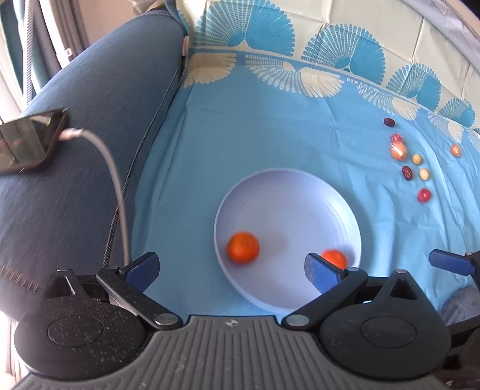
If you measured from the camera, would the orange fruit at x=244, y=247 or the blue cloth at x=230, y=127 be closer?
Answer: The orange fruit
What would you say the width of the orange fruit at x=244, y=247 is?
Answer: 0.038 metres
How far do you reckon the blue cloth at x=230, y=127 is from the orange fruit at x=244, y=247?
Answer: 0.229 metres
